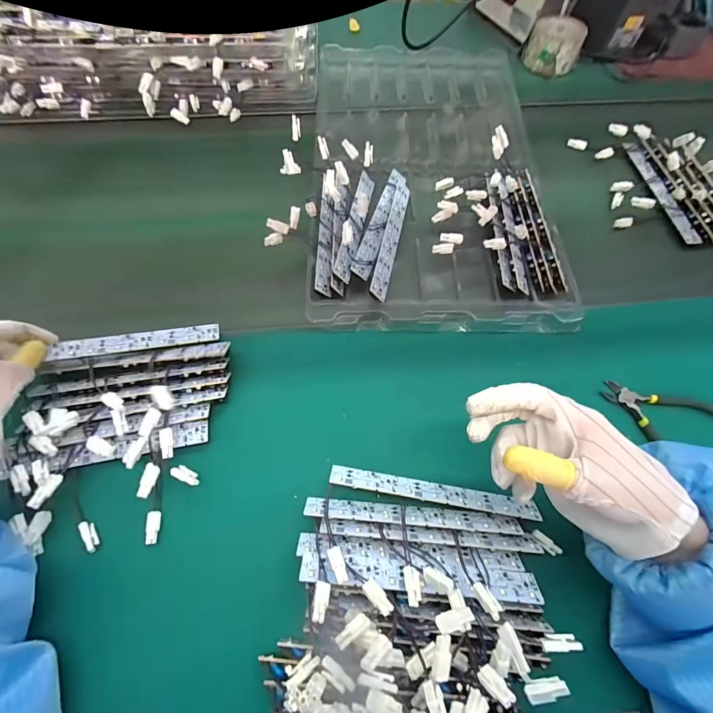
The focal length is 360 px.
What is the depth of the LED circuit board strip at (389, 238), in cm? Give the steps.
Edges: (405, 179), (376, 299)
Real span ≈ 15.2 cm
Apparent span = √((405 - 376)² + (299 - 179)²) = 123 px
Distance from the camera = focal length × real span / apparent span = 360 × 15.2 / 123 = 44.5 cm
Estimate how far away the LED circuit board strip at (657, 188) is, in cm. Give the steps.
Edges: (628, 142), (696, 245)
Real span ≈ 17.2 cm
Apparent span = √((696 - 628)² + (245 - 142)²) = 123 px
Distance from the camera = focal length × real span / apparent span = 360 × 17.2 / 123 = 50.3 cm
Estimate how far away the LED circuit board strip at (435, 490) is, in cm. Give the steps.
Edges: (330, 474), (538, 511)
Real span ≈ 19.7 cm
Apparent span = √((538 - 330)² + (511 - 474)²) = 211 px
Distance from the camera = focal length × real span / apparent span = 360 × 19.7 / 211 = 33.6 cm
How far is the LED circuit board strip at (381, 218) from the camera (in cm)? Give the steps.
Edges: (398, 171), (358, 276)
Real span ≈ 14.2 cm
Apparent span = √((398 - 358)² + (276 - 171)²) = 112 px
Distance from the camera = focal length × real span / apparent span = 360 × 14.2 / 112 = 45.6 cm
